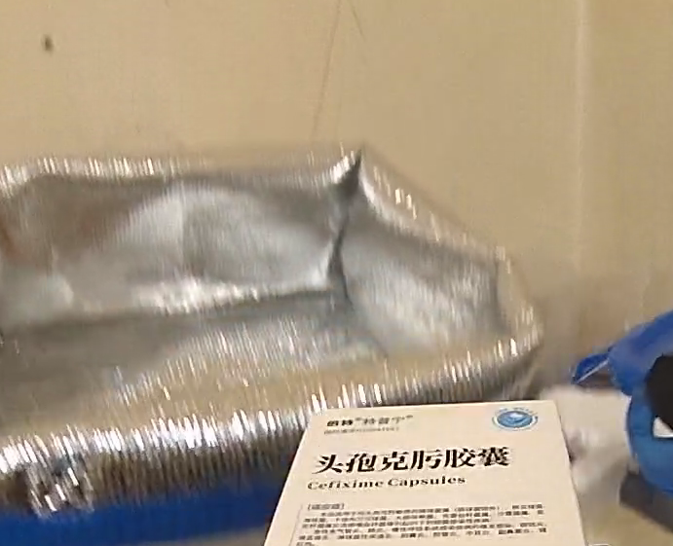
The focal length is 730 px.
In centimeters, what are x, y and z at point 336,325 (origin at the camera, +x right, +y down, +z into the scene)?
(0.0, 3.7, 51.8)

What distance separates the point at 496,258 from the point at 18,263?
0.28 metres

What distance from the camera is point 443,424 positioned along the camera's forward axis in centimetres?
17.7

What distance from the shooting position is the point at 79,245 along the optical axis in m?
0.43

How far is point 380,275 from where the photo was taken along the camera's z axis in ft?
1.57

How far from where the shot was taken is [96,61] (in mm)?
456

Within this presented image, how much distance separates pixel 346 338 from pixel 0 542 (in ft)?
1.03

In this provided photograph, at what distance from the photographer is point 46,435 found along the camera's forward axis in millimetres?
233

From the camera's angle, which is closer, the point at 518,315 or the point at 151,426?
the point at 151,426

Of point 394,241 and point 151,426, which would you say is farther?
point 394,241

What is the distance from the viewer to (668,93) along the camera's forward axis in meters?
0.52

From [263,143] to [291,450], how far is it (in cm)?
30.2

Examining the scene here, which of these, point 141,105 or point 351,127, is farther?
point 351,127

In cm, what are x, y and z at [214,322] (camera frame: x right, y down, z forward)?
(-8.5, 3.3, 50.4)

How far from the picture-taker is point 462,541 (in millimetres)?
134

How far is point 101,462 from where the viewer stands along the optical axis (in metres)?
0.23

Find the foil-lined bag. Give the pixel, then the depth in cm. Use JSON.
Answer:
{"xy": [188, 338], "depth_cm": 49.2}

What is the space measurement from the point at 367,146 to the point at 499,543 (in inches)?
15.84
